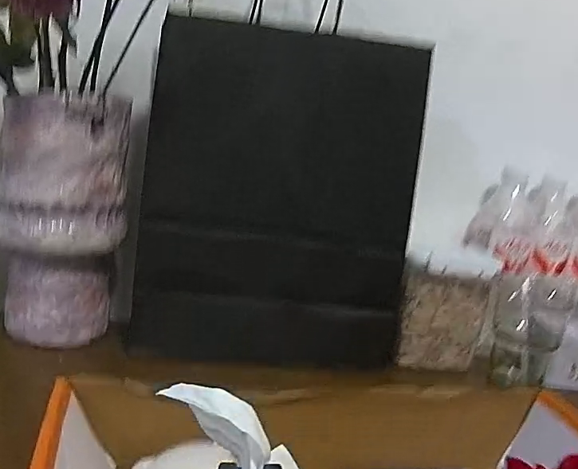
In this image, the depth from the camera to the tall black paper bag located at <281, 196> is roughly 55 cm.
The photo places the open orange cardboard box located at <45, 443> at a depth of 25 cm.
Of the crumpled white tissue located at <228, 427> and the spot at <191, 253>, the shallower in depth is the crumpled white tissue located at <228, 427>.
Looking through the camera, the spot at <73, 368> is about 50 cm away.
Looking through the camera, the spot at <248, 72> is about 53 cm away.
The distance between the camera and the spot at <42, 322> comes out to 53 cm.
